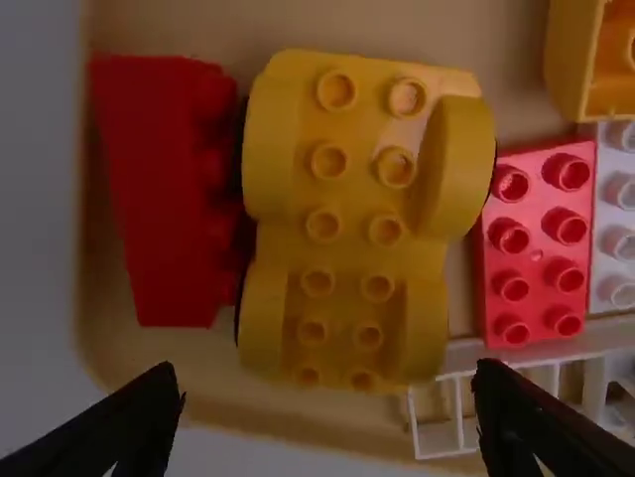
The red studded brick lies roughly 7.4cm from the fingertips.
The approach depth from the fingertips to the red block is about 1.4cm.
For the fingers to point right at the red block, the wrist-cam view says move up.
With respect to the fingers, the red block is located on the left.
